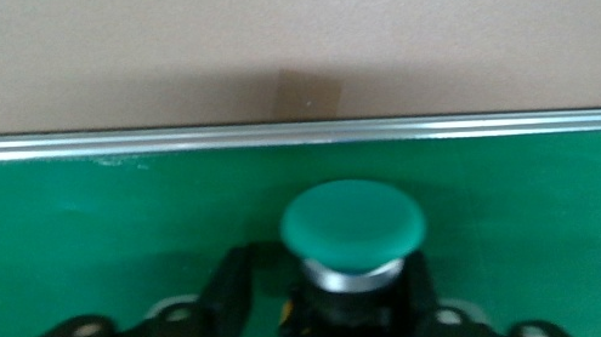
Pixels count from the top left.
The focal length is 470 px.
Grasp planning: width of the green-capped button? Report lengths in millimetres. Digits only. 41
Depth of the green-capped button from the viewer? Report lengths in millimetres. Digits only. 132
